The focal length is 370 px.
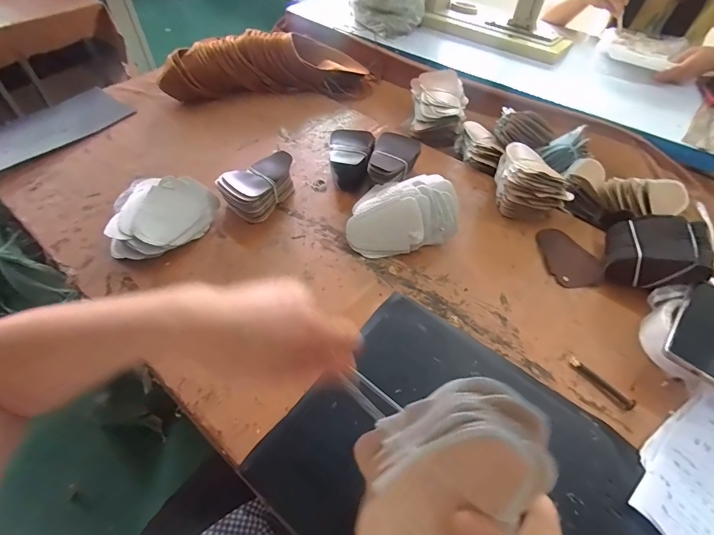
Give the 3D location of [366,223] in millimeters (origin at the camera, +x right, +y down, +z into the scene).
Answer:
(16, -74, 616)

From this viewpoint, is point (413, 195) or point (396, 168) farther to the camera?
point (396, 168)

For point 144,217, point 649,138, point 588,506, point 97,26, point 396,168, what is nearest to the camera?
point 588,506

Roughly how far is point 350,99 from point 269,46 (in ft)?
0.787

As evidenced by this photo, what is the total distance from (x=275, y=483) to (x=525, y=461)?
19.65 inches

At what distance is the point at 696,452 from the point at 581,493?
17.9 cm

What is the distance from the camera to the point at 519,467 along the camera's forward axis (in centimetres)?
26.5

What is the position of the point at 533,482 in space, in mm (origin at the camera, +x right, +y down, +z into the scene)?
(127, 153, 271)

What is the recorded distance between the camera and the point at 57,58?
1308mm

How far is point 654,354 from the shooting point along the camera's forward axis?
1.751 ft

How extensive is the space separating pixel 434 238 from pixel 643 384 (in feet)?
1.170

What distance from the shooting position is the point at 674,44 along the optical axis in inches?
38.22

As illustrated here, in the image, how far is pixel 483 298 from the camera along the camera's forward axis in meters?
0.588

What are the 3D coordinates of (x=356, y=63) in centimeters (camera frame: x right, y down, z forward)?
(-0.2, -56.0, 99.1)

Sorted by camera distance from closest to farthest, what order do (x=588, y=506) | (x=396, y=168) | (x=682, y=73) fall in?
(x=588, y=506) < (x=396, y=168) < (x=682, y=73)

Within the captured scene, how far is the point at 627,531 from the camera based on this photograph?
0.398 metres

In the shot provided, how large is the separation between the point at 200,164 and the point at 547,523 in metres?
0.749

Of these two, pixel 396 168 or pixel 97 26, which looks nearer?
pixel 396 168

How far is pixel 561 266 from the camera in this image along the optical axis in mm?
632

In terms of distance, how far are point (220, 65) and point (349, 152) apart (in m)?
0.466

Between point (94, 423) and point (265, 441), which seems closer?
point (265, 441)

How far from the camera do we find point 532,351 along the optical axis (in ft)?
1.768

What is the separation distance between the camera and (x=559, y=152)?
2.452 feet
